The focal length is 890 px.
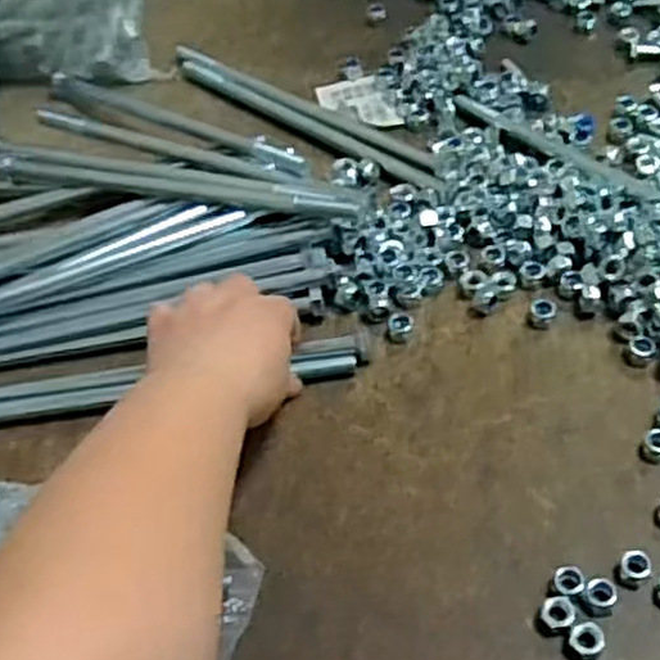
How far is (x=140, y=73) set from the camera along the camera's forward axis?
75.5 centimetres

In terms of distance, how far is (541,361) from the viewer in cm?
50.7

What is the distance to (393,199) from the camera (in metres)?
0.606

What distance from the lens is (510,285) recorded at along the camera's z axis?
0.547 m

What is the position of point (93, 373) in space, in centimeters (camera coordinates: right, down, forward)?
(-14.5, 2.9, 57.5)

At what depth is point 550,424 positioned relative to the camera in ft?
1.597

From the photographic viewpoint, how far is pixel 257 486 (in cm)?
47.9

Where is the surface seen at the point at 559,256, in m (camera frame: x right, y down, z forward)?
(0.143, -0.045, 0.547)

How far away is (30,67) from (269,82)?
0.632 ft

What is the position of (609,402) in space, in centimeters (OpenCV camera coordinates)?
(15.6, 4.1, 48.0)

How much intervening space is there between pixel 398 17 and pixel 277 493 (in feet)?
1.489

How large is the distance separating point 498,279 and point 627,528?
0.180 meters

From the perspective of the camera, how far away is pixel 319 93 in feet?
2.318

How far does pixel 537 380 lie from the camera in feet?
1.635

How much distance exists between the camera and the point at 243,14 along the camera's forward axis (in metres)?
0.803

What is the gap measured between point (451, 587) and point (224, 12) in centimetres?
57.2

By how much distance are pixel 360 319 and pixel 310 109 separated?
0.698ft

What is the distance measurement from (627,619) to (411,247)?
0.882ft
